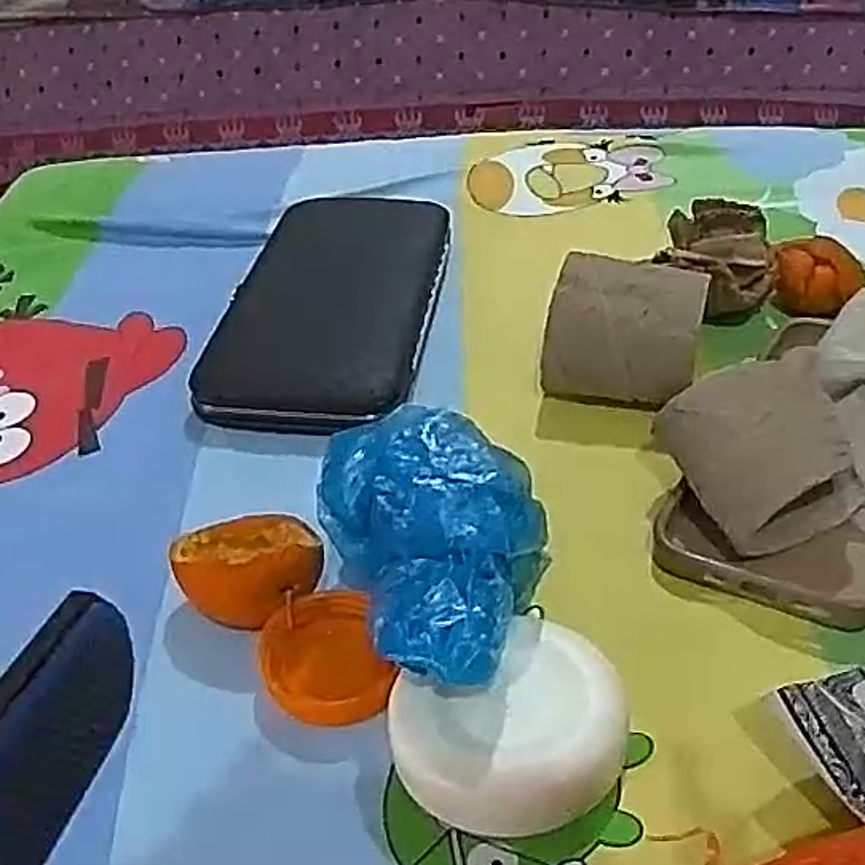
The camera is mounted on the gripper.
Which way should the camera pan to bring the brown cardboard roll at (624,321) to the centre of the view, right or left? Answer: right
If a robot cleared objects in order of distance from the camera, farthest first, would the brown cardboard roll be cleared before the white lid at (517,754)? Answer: yes
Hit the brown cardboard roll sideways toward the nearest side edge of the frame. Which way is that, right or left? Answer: right
